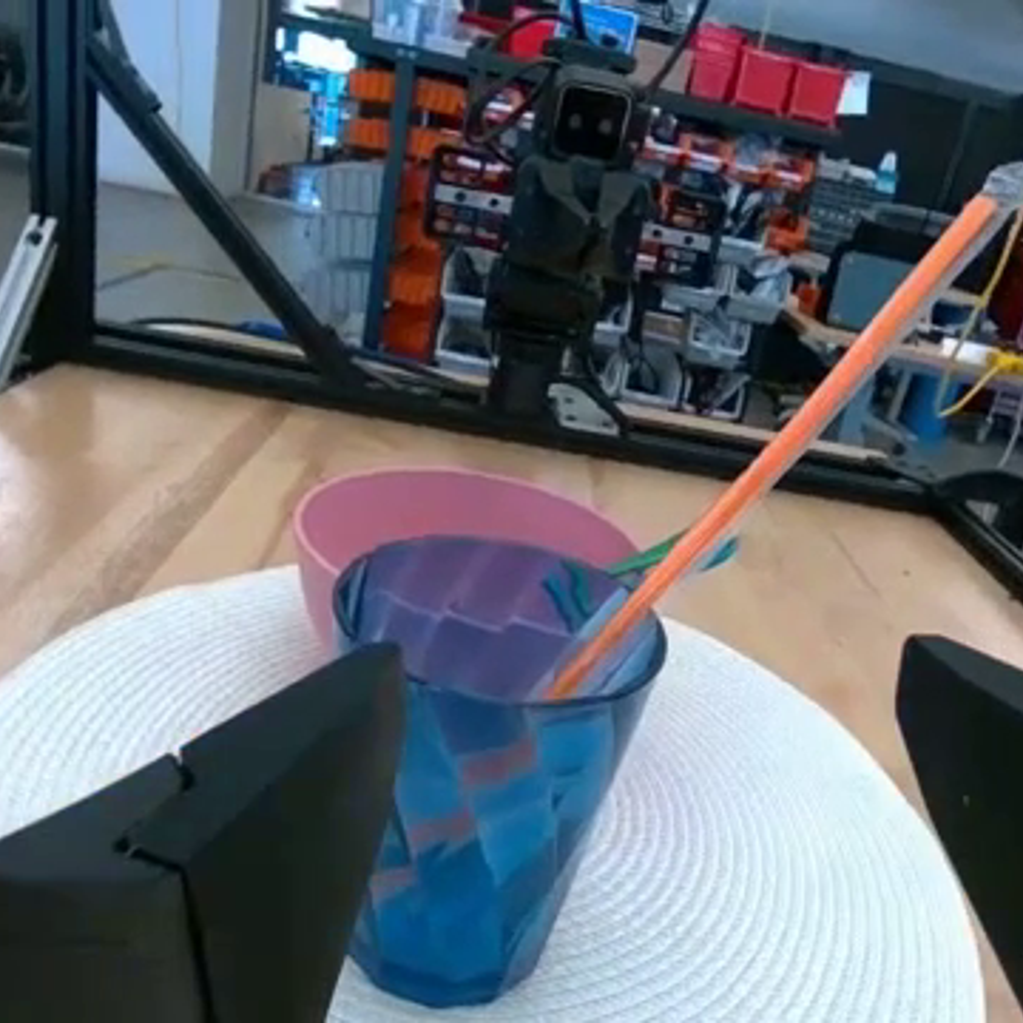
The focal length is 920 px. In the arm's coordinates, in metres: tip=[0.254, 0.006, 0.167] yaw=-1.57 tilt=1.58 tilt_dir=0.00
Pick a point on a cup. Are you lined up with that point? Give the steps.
Cup: at (512, 757)
Where the gripper would land, going straight down: below the image
Gap right in the image ≈ -0.009 m
Gap up in the image ≈ 0.086 m
Image right, in the arm's axes = (cos(yaw), sin(yaw)) = (cos(-1.57), sin(-1.57)) = (0.001, -1.000)
Image up, in the arm's axes = (-sin(yaw), cos(yaw)) = (1.000, 0.001)
Move = gap right × image right + gap up × image up = -0.009 × (0.001, -1.000) + 0.086 × (1.000, 0.001) = (0.086, 0.009) m
Target = tip + move = (0.254, 0.006) + (0.086, 0.009) = (0.340, 0.015) m
Distance to move = √(0.086² + 0.009²) = 0.086 m
Lined up (within 0.02 m)? 0.086 ≥ 0.02, so no
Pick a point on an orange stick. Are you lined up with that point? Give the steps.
Orange stick: at (606, 640)
Where the gripper would land, going straight down: below the image
Gap right in the image ≈ 0.012 m
Gap up in the image ≈ 0.122 m
Image right, in the arm's axes = (cos(yaw), sin(yaw)) = (cos(-1.57), sin(-1.57)) = (0.001, -1.000)
Image up, in the arm's axes = (-sin(yaw), cos(yaw)) = (1.000, 0.001)
Move = gap right × image right + gap up × image up = 0.012 × (0.001, -1.000) + 0.122 × (1.000, 0.001) = (0.122, -0.012) m
Target = tip + move = (0.254, 0.006) + (0.122, -0.012) = (0.376, -0.006) m
Distance to move = √(0.122² + (-0.012)²) = 0.123 m
Lined up (within 0.02 m)? 0.123 ≥ 0.02, so no
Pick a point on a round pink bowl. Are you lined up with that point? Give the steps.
Round pink bowl: at (367, 510)
Where the gripper would land, going straight down: below the image
Gap right in the image ≈ -0.084 m
Gap up in the image ≈ 0.306 m
Image right, in the arm's axes = (cos(yaw), sin(yaw)) = (cos(-1.57), sin(-1.57)) = (0.001, -1.000)
Image up, in the arm's axes = (-sin(yaw), cos(yaw)) = (1.000, 0.001)
Move = gap right × image right + gap up × image up = -0.084 × (0.001, -1.000) + 0.306 × (1.000, 0.001) = (0.306, 0.084) m
Target = tip + move = (0.254, 0.006) + (0.306, 0.084) = (0.560, 0.090) m
Distance to move = √(0.306² + 0.084²) = 0.317 m
Lined up (within 0.02 m)? 0.317 ≥ 0.02, so no
